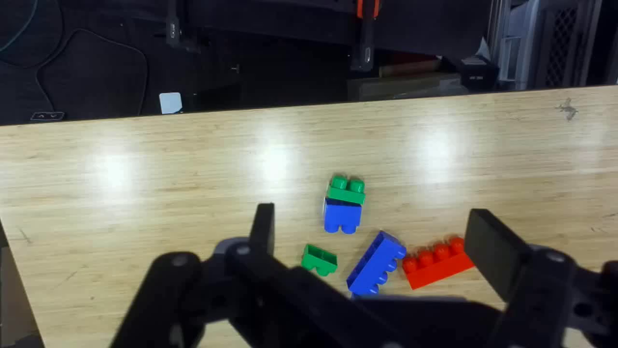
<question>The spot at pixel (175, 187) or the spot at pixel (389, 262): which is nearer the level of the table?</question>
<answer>the spot at pixel (175, 187)</answer>
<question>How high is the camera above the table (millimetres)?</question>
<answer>601 mm</answer>
